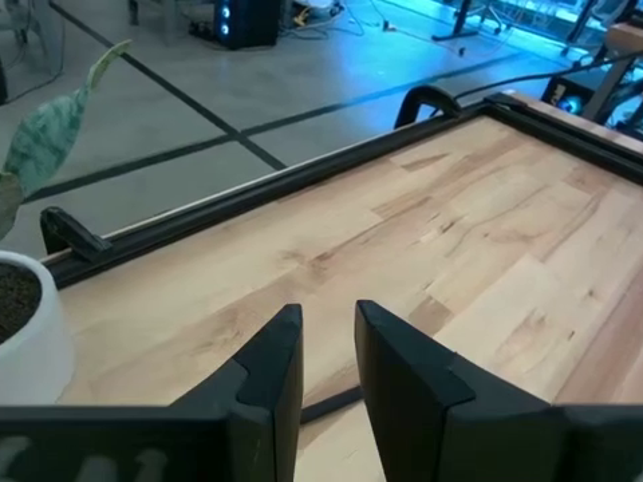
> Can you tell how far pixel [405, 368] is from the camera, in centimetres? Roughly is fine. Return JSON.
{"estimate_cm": 7}
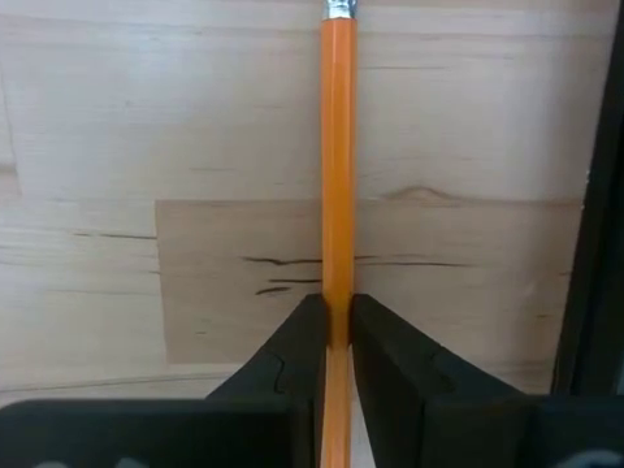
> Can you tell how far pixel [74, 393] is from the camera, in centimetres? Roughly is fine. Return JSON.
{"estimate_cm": 10}
